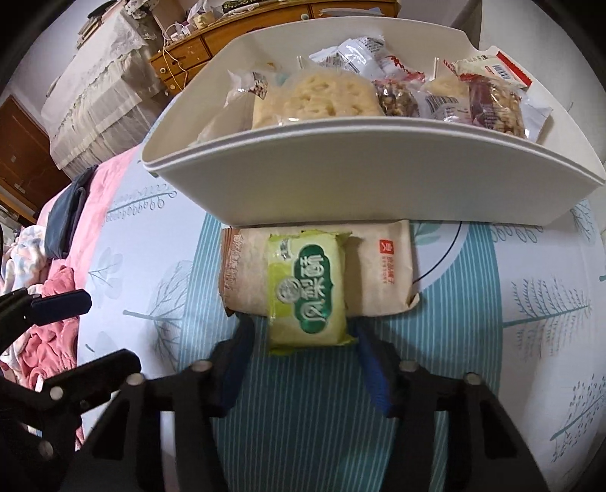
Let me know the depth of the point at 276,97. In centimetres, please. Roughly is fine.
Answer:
About 12 centimetres.
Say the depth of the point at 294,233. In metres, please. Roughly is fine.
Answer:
About 0.15 metres.
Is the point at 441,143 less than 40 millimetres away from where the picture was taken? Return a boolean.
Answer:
False
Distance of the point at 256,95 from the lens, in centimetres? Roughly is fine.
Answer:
About 14 centimetres.
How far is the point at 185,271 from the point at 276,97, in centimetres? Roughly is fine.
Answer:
About 15 centimetres.
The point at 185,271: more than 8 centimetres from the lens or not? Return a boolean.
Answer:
True
